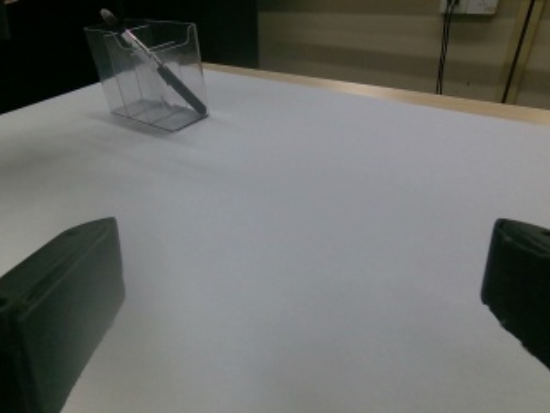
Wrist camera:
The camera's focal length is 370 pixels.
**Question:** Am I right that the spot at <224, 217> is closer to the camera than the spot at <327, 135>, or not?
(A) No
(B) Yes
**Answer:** B

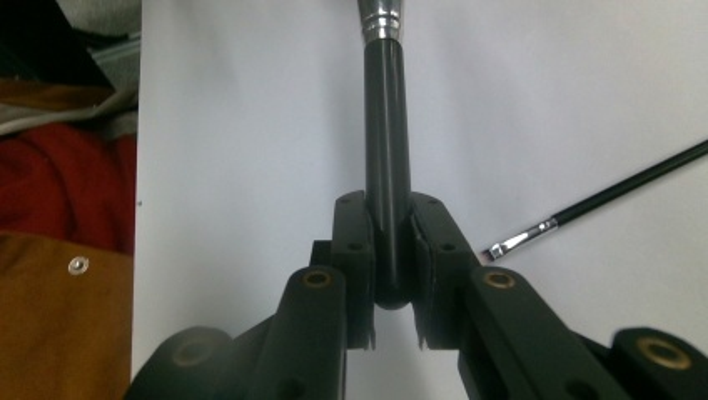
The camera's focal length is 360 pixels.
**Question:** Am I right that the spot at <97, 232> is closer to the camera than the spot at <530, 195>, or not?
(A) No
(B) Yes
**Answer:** A

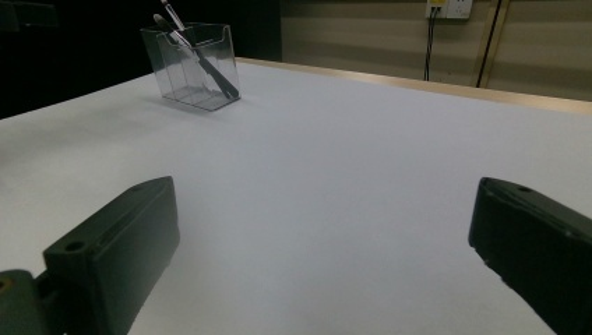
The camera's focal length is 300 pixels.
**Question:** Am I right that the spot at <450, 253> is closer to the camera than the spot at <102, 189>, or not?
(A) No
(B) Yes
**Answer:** B

